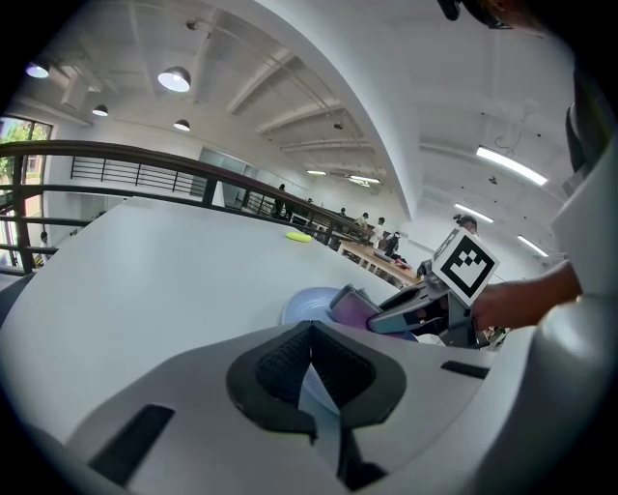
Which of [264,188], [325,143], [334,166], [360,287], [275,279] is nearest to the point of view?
[275,279]

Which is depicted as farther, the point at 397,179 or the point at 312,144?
the point at 312,144

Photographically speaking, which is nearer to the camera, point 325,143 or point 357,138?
point 357,138

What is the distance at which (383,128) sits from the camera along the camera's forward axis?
1.466 meters

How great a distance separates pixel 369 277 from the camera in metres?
0.621

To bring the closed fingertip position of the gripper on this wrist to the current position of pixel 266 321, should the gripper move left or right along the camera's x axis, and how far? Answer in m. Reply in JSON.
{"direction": "left", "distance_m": 0.074}

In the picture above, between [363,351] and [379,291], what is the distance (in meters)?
0.515

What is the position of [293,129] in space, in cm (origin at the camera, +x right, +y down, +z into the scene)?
(-57.2, -425.9, 429.0)

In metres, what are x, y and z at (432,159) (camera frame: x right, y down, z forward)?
(3.120, -2.302, 2.703)

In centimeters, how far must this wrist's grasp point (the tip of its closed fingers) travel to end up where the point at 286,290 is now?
20.6

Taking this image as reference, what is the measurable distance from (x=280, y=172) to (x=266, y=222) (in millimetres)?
6508

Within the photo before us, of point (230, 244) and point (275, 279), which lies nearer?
point (275, 279)

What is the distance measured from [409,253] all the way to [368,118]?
5.089 metres

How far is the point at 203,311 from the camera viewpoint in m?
0.165

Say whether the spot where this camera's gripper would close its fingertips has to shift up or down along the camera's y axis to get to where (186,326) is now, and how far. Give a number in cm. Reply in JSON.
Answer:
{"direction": "down", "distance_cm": 3.9}

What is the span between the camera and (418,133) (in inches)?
88.99

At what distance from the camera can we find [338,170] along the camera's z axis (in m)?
5.432

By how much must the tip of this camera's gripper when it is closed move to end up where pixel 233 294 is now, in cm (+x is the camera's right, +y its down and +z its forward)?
(-13.6, 2.3, 11.5)

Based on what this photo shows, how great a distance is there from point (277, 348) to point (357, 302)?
0.177m

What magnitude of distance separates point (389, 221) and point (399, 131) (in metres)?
3.855

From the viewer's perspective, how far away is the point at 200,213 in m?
0.568

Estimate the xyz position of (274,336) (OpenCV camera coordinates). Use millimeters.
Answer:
(-21, 54, 81)

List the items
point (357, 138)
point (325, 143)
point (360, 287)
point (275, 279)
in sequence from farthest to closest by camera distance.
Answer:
point (325, 143) > point (357, 138) > point (360, 287) > point (275, 279)

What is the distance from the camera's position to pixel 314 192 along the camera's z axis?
20.008ft

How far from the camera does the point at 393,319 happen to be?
0.175 m

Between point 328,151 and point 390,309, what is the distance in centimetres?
608.0

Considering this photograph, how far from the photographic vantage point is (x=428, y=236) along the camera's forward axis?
4451 mm
